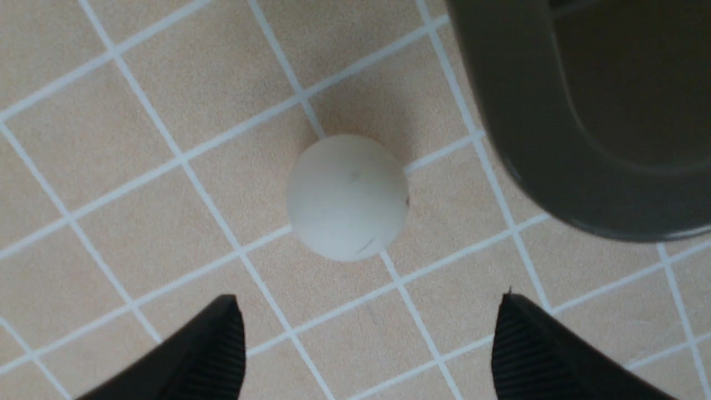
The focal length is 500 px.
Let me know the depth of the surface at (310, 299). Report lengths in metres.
Roughly 0.189 metres.

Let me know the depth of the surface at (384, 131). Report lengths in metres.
Roughly 0.170 metres.

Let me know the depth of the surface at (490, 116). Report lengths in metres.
Roughly 0.081 metres.

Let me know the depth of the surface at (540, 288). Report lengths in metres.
Roughly 0.189 metres.

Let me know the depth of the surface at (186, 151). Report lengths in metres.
Roughly 0.171 metres.

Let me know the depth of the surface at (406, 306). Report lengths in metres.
Roughly 0.191 metres.

